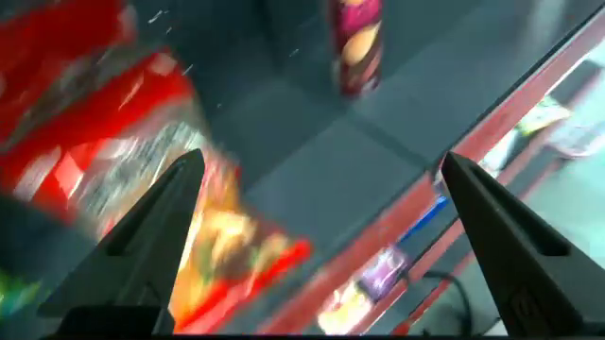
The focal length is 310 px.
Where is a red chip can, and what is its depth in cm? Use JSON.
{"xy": [352, 34], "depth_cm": 35.6}
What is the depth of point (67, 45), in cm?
30.3
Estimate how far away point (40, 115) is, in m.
0.304
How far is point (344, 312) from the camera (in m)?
0.653
